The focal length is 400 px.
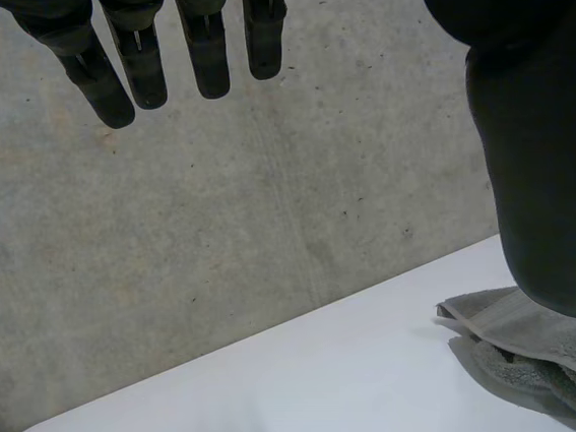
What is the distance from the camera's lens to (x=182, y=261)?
2.185 feet

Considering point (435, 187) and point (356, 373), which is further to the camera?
point (435, 187)

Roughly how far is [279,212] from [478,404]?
40.9 centimetres

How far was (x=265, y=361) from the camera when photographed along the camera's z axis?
24.43 inches

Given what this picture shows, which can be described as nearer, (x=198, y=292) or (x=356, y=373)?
(x=356, y=373)

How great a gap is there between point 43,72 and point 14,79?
0.135 ft

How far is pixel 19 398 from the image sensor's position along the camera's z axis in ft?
2.015

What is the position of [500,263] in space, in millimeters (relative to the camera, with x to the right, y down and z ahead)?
(375, 85, 711)

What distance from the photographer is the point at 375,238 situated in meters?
0.761

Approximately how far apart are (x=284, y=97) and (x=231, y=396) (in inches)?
19.09

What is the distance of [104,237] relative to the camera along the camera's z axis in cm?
62.9

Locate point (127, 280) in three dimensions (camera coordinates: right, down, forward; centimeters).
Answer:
(-26.4, 10.5, 64.4)

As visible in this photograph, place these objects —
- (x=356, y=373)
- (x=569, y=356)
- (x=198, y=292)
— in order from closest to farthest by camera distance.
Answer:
(x=569, y=356) < (x=356, y=373) < (x=198, y=292)

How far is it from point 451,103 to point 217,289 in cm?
56.1

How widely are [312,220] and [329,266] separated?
9.5cm

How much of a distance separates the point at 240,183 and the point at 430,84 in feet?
1.327

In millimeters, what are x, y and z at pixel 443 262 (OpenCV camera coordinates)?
(300, 91, 778)

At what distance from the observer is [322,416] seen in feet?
1.576

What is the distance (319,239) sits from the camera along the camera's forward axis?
730 millimetres

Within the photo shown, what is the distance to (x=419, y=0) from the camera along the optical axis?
737mm

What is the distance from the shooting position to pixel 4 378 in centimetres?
60.6

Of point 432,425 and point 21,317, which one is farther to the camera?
point 21,317

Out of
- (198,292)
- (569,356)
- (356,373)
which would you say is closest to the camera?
(569,356)
